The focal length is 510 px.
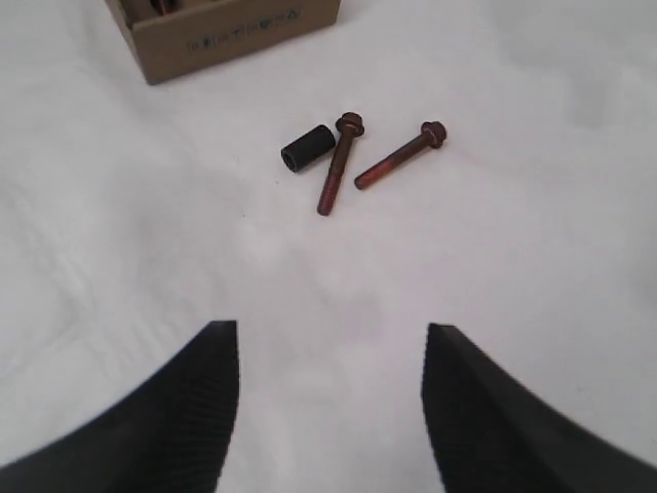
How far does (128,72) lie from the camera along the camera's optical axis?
334mm

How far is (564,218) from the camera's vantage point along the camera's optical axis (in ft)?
1.07

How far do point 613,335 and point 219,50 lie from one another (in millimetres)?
301

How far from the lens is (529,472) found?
0.211 ft

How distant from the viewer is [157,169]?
31.0cm

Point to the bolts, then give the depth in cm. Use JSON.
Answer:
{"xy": [336, 163], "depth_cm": 31.5}

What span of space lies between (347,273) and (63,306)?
156mm

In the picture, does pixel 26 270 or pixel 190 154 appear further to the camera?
pixel 190 154

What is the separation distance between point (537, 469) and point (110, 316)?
0.26 metres

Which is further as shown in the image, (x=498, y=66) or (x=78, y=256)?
(x=498, y=66)

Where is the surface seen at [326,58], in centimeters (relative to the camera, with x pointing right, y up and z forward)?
(-0.2, 11.7, 35.7)

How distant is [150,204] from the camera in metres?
0.30

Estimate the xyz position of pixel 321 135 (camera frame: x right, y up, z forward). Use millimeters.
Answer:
(-5, 56, 316)

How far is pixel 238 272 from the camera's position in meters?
0.29

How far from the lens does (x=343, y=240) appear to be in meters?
0.30

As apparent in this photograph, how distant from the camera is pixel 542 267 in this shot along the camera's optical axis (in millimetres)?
312

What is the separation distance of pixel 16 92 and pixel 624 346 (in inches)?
15.66

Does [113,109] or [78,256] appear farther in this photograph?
[113,109]
